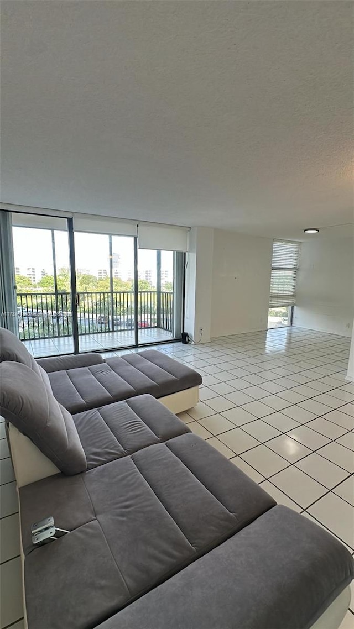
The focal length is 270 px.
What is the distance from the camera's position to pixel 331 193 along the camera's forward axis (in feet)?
9.20

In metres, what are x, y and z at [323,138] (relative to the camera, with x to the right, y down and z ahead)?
(0.91, -1.09, 1.65)

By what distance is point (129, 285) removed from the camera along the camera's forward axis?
5.12 meters

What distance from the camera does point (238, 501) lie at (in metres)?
1.19

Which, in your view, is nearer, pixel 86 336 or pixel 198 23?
pixel 198 23

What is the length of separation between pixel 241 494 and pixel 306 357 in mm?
3995

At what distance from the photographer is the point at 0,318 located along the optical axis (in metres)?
3.83

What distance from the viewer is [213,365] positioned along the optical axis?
4113mm

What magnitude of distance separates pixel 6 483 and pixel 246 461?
1.70 metres

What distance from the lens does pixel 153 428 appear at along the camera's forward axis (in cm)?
174

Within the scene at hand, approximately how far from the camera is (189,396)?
2.69 m

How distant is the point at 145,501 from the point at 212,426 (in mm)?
1420

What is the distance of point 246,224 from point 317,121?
331 centimetres

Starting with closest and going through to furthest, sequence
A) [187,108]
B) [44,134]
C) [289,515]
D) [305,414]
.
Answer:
[289,515], [187,108], [44,134], [305,414]

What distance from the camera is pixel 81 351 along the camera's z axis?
15.0 feet

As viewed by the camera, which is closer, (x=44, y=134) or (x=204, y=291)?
(x=44, y=134)

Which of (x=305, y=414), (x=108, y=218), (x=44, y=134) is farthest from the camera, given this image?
(x=108, y=218)

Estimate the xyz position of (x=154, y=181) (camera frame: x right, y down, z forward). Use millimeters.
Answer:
(-214, -1243, 2482)

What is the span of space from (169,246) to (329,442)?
151 inches

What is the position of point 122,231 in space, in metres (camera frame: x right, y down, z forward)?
(-0.91, -1.38, 4.45)

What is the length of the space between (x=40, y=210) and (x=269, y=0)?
3729mm

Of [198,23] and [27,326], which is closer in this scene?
[198,23]

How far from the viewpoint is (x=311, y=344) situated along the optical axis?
5594 mm
